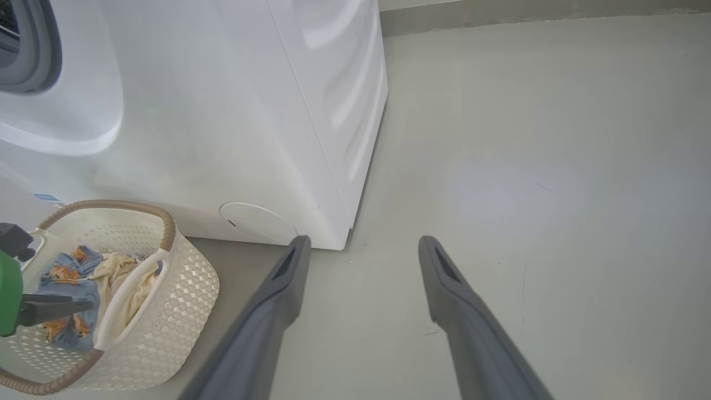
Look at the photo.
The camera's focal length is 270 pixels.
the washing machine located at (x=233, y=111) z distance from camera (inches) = 8.0
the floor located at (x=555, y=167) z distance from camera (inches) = 15.6
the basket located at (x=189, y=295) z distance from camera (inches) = 13.0
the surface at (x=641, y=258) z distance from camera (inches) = 11.5
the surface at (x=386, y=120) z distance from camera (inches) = 22.0
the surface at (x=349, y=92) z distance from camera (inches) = 14.1
